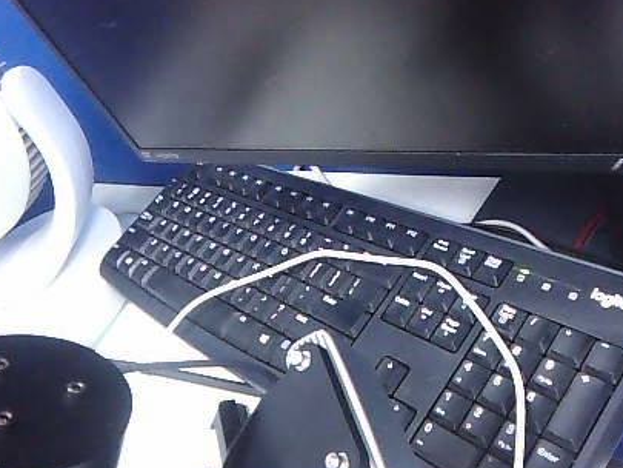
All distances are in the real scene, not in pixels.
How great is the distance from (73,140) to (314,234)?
0.808 ft

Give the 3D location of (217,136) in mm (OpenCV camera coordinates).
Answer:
(-55, -57, 410)

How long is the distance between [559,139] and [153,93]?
22.5 cm

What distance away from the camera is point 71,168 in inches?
23.77

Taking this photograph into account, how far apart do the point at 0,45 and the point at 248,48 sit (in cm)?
49.6

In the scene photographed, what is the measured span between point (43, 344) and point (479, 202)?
0.345 meters

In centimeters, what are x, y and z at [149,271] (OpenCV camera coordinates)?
(-13.1, 3.1, 57.3)

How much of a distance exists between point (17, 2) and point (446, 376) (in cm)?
30.5

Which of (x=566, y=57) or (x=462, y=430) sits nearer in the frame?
(x=566, y=57)

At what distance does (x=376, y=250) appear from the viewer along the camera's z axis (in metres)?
0.461

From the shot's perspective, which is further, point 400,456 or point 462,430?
point 462,430

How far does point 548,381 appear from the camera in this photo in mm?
344

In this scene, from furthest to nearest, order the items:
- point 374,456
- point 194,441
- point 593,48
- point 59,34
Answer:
1. point 194,441
2. point 59,34
3. point 593,48
4. point 374,456

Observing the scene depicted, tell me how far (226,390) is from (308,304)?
8.6 centimetres

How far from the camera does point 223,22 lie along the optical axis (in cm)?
32.7

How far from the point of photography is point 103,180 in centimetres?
81.1

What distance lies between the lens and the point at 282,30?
1.028 ft

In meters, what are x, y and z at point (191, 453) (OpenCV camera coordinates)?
(-0.078, 0.143, 0.458)

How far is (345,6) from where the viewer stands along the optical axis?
0.286 m

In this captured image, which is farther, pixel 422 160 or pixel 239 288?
pixel 239 288

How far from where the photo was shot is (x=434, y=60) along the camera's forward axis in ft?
0.947

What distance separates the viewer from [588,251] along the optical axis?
1.381 feet

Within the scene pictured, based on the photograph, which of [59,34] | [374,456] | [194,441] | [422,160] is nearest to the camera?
[374,456]
